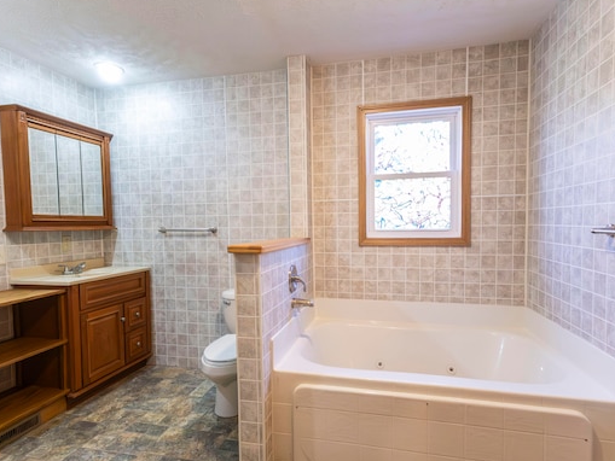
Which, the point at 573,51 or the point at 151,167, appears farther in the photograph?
the point at 151,167

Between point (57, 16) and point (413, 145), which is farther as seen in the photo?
point (413, 145)

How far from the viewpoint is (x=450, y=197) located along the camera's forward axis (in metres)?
2.43

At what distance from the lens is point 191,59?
245cm

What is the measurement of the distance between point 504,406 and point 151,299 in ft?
8.64

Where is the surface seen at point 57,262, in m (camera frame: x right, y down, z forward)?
(-1.92, 0.25, 2.63)

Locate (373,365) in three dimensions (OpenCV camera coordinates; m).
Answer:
(0.47, 0.95, 2.37)

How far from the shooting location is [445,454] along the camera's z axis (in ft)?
4.90

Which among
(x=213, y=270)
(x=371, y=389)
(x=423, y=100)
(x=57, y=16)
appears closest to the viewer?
(x=371, y=389)

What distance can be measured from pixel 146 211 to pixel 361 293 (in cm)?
192

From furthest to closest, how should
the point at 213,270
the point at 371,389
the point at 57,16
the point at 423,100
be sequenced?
the point at 213,270, the point at 423,100, the point at 57,16, the point at 371,389

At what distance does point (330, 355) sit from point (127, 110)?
102 inches

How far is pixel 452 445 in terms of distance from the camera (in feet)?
4.87

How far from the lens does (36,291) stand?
217 cm

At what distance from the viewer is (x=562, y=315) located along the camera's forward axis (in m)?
1.82

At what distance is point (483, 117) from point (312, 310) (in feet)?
5.86

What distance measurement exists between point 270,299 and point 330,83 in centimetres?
170

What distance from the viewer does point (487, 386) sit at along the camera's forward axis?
1495mm

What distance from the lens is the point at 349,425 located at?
160 cm

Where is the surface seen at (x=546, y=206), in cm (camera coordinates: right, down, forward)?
(140, -14, 199)

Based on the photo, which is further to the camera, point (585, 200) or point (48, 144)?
point (48, 144)

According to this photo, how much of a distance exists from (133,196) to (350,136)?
1887mm

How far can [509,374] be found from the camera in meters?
2.08
